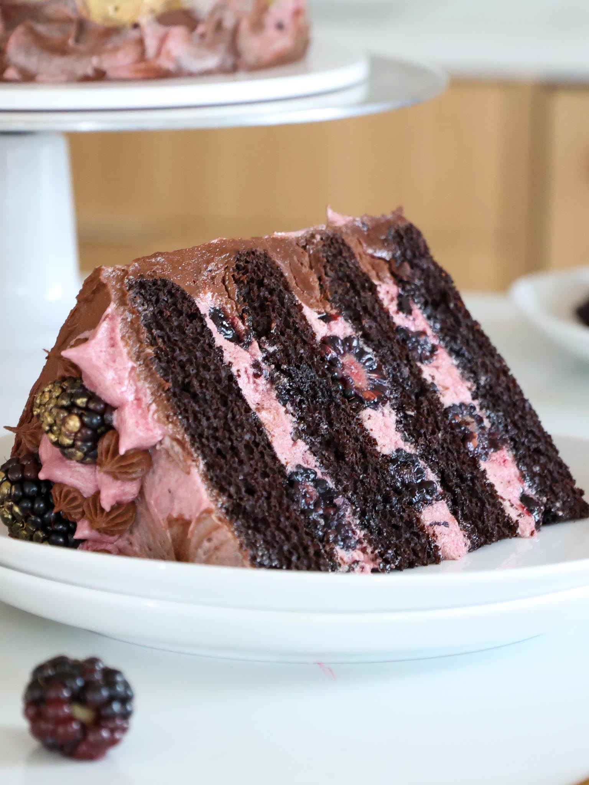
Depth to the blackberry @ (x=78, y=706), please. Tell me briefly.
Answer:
Depth: 327 millimeters.
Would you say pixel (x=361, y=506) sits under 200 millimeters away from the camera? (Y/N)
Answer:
N.
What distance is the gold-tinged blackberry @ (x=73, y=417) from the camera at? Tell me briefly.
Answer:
373 millimeters or so.
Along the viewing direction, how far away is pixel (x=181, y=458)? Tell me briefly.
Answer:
Estimated at 375 millimeters.
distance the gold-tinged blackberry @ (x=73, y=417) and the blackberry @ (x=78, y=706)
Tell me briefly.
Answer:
72 millimeters
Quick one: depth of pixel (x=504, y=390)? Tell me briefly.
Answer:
Depth: 442 millimeters.
